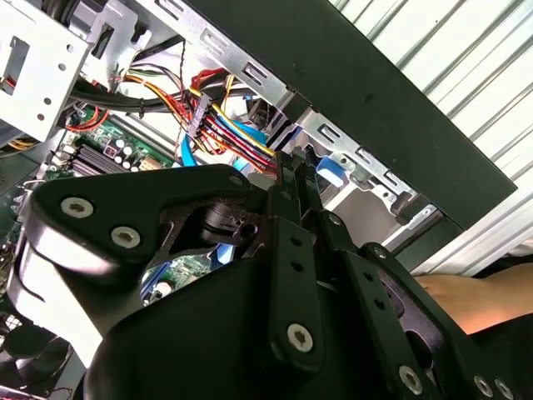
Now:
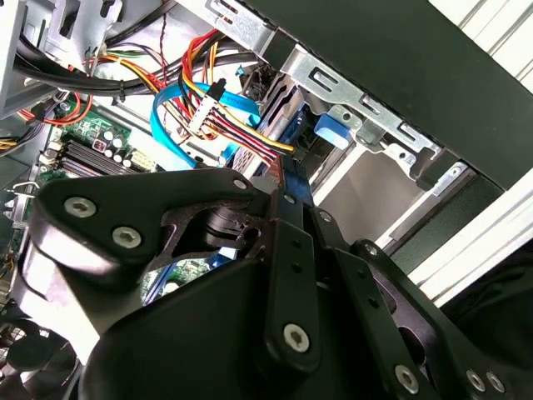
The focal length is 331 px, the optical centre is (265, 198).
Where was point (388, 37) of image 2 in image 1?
[382, 108]
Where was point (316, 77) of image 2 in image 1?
[323, 131]
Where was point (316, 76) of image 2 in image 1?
[323, 130]
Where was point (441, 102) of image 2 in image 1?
[419, 159]
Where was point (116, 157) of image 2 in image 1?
[125, 163]
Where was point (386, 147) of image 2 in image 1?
[373, 185]
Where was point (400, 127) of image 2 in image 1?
[386, 174]
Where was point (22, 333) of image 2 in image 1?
[16, 322]
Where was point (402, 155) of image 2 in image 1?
[386, 194]
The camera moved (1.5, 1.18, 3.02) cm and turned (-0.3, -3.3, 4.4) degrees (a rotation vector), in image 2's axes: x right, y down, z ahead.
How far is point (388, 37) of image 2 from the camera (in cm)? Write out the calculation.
In image 1: (382, 108)
Lens distortion: small
Without the rotation = (382, 108) rotated by (0.3, 3.3, -4.4) degrees = (397, 94)
Parallax in y = 94 − 37 = 57 px
Pixels from centre = 94 − 198 = -104 px
Depth = (focal length × move down − pixels from centre × move ahead) / parallax = (331 × 1.18 − (-104) × 3.02) / 57 = (390.58 − (-314.08)) / 57 = 704.66 / 57 = 12.4 cm
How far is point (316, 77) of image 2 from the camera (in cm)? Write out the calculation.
In image 1: (323, 131)
Lens distortion: small
Without the rotation = (323, 131) rotated by (0.3, 3.3, -4.4) degrees = (337, 123)
Parallax in y = 123 − 77 = 46 px
Pixels from centre = 123 − 198 = -75 px
Depth = (focal length × move down − pixels from centre × move ahead) / parallax = (331 × 1.18 − (-75) × 3.02) / 46 = (390.58 − (-226.5)) / 46 = 617.08 / 46 = 13.4 cm
